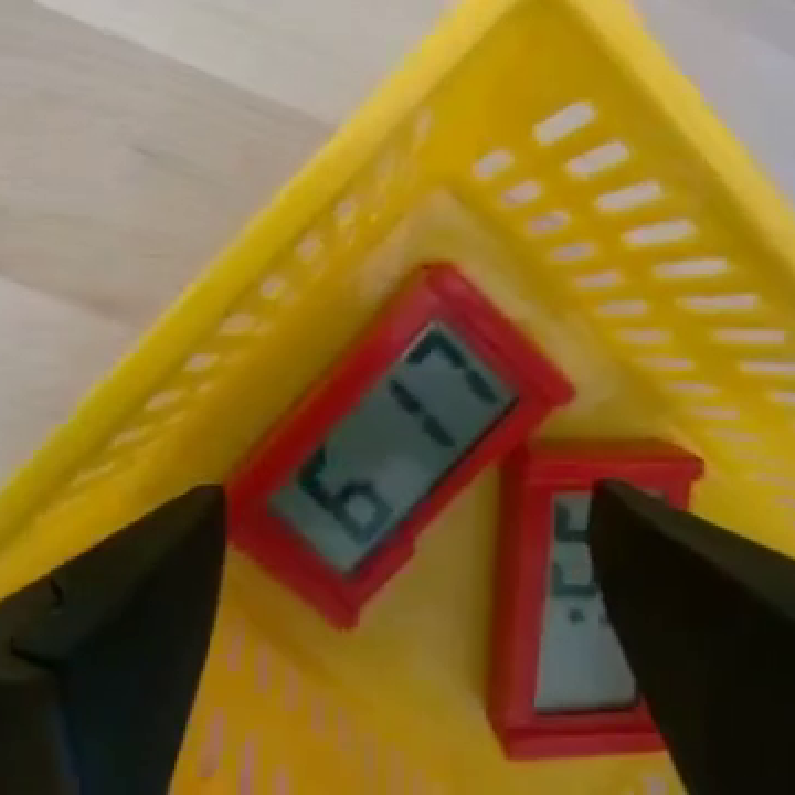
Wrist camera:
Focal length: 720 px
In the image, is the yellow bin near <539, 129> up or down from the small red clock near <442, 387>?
Up
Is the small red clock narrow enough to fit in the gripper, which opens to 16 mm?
No
